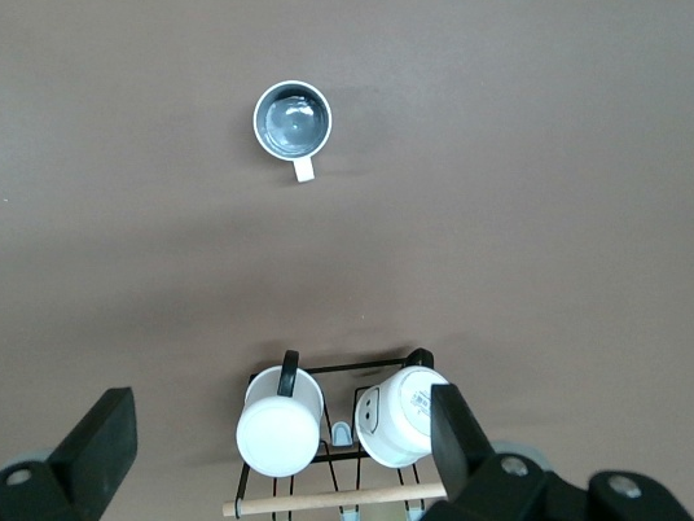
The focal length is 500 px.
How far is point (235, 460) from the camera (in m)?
0.67
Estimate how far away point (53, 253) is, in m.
0.64
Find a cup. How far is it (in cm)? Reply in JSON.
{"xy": [277, 433], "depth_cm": 50.8}
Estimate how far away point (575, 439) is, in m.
0.67
